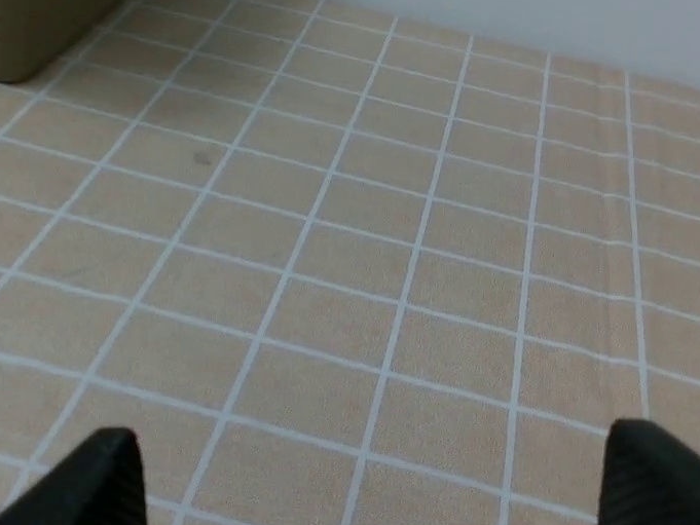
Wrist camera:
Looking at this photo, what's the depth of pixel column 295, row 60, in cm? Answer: 51.3 centimeters from the camera.
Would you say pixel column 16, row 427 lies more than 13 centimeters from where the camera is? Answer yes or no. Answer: Yes
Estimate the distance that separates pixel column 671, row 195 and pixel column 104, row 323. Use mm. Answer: 287 millimeters
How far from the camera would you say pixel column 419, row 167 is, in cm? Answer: I'd say 44.9 centimeters.
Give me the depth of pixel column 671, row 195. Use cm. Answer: I'd estimate 46.7 centimeters.
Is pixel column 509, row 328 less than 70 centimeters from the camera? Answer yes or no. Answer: Yes
